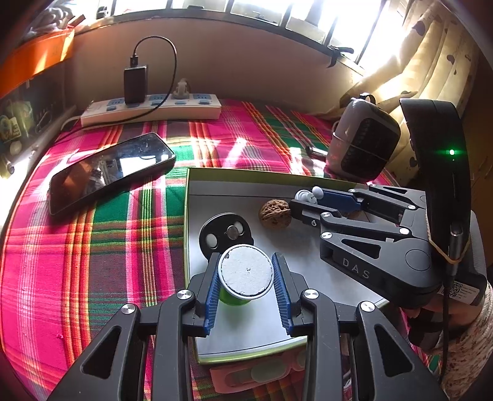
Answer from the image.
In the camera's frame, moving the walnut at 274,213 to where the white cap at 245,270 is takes 2.5 cm to the left, 3.1 cm down and 6.1 cm back.
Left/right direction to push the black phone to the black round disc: right.
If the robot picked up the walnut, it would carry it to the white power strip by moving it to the left in the frame.
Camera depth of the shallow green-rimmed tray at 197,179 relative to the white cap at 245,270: farther.
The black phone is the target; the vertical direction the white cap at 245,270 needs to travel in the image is up.
